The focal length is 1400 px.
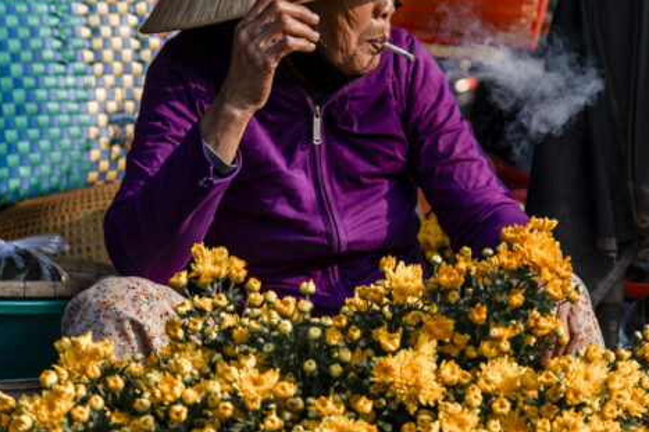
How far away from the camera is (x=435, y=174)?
9.03 ft

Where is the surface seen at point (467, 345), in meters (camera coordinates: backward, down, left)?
(-2.06, 0.19, -0.21)

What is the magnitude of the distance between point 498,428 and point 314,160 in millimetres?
913

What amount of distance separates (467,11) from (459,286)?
1925mm

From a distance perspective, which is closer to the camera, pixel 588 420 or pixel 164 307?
pixel 588 420

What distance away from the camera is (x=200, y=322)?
214cm

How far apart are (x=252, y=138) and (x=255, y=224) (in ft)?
0.53

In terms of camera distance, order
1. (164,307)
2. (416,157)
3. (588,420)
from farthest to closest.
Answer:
(416,157), (164,307), (588,420)

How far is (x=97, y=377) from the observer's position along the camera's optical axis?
2058 mm

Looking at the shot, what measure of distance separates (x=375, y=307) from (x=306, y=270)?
1.90 feet

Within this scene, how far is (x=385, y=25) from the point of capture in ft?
8.53

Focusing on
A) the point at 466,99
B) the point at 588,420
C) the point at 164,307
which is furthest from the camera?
the point at 466,99

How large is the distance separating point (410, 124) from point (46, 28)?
4.39ft

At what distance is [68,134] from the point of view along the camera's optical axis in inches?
147

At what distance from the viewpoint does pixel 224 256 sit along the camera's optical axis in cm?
219

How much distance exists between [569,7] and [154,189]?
111cm

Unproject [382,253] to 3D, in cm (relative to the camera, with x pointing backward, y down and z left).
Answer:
(-275, 7, -11)

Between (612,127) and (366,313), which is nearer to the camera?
(366,313)

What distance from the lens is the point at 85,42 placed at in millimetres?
3746

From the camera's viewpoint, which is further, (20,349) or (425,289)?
(20,349)

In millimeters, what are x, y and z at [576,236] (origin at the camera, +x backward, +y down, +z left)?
(-2955, 46, -534)

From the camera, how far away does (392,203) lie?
9.09 feet

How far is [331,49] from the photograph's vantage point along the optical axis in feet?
8.53
